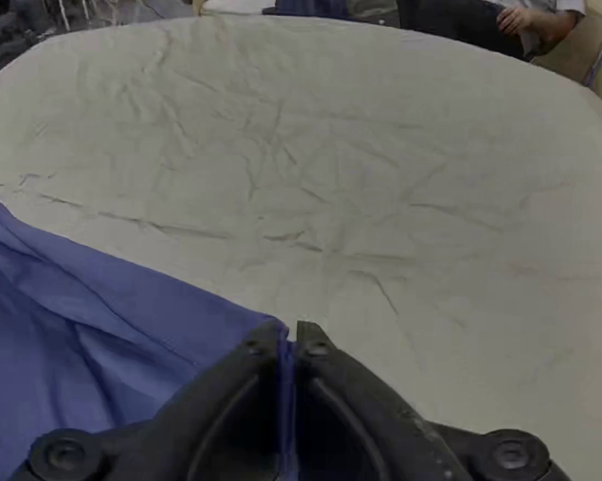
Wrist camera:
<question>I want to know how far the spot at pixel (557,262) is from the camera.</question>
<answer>30.6 cm.</answer>
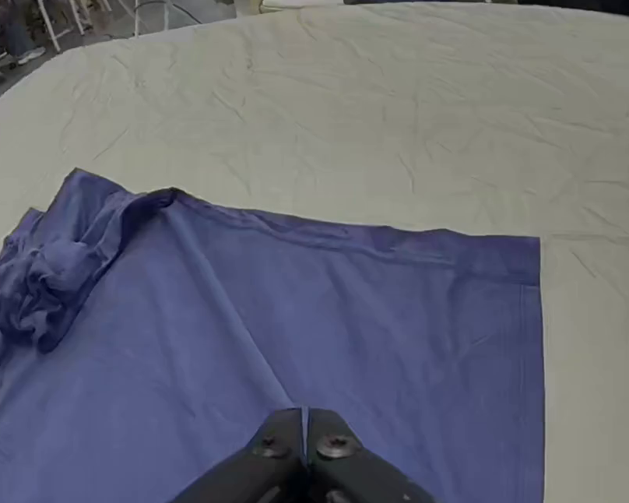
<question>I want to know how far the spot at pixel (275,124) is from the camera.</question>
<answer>56.1 cm.</answer>
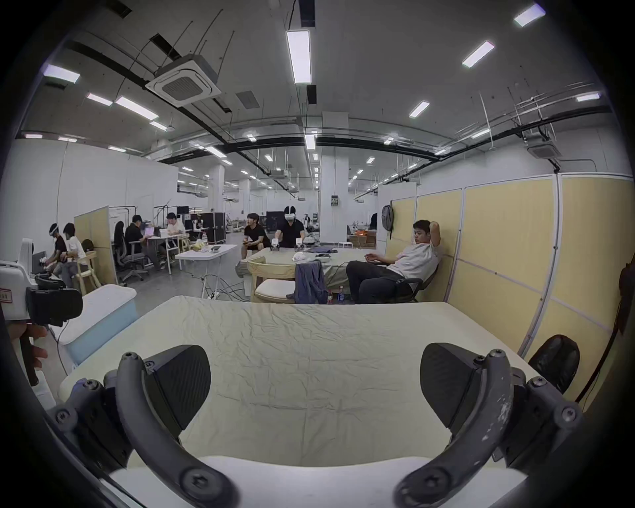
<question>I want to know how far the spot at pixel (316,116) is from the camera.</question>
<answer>619.0 cm.</answer>
